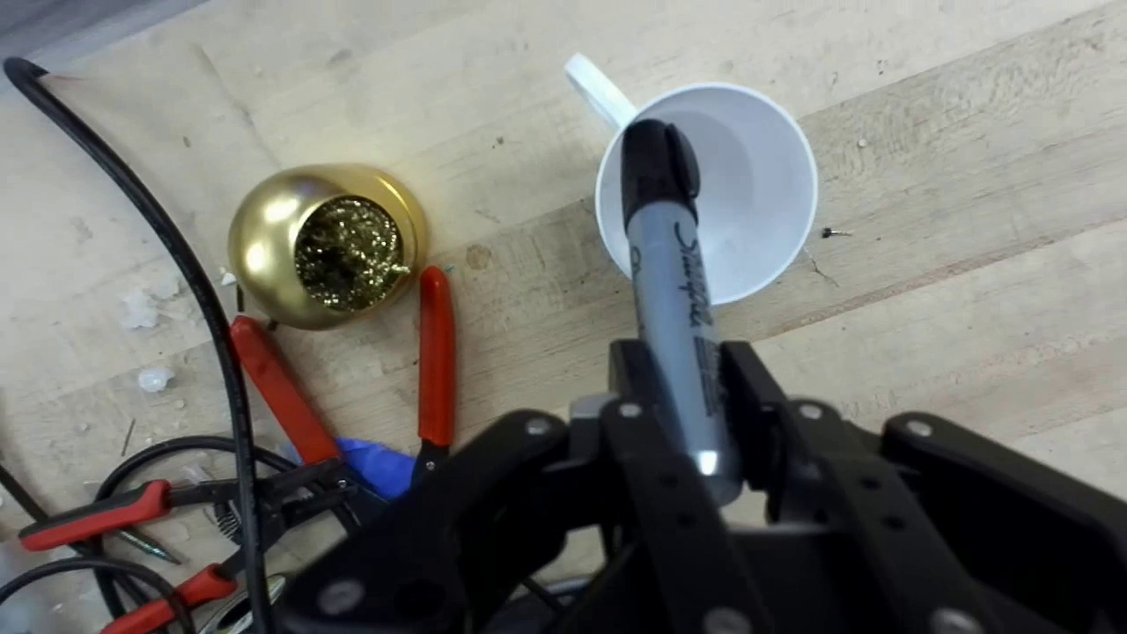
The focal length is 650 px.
Operator: Tell me how wide the shiny gold-coloured round metal pot at (299, 190) is. Round it. Use a full sentence.
Robot: Edge to edge, the shiny gold-coloured round metal pot at (299, 190) spans 0.08 m.
Operator: From the camera, how far is the shiny gold-coloured round metal pot at (299, 190)? Round it. Use a full sentence.
Robot: Relative to the camera, the shiny gold-coloured round metal pot at (299, 190) sits at a depth of 0.24 m.
Operator: How far into the scene is the plain white cylindrical mug at (741, 249), counting from the camera? Round it. Use a full sentence.
Robot: Looking through the camera, the plain white cylindrical mug at (741, 249) is about 0.23 m away.
